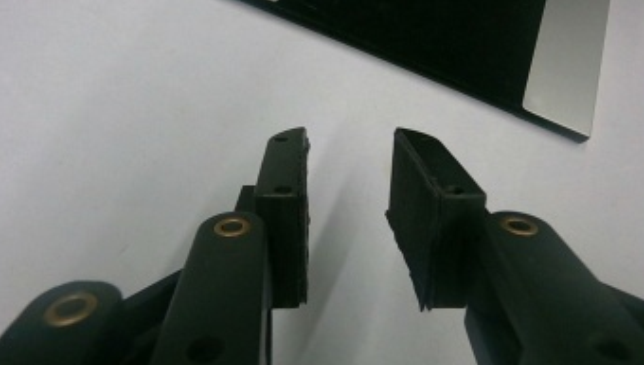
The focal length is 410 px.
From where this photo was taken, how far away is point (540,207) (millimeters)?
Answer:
150 millimeters
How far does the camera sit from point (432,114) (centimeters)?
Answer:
15.8 centimeters
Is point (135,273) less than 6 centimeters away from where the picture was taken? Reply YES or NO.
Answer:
NO
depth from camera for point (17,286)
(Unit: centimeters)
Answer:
11.5 centimeters
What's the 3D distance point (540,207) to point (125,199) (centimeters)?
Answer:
14.3 centimeters
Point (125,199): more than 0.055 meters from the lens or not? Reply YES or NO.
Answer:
YES
